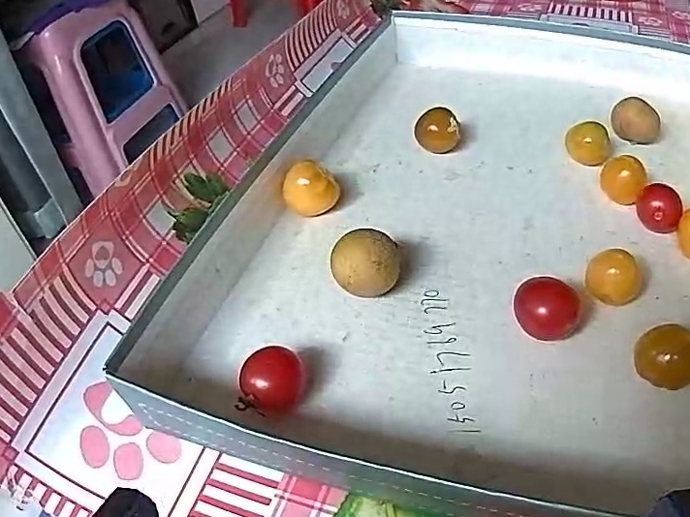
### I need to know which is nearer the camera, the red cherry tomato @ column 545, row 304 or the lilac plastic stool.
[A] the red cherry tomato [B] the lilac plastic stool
A

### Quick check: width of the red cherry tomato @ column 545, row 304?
0.024 meters

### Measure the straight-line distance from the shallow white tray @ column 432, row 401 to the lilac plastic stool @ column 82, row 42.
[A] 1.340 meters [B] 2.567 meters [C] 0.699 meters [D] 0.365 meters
A

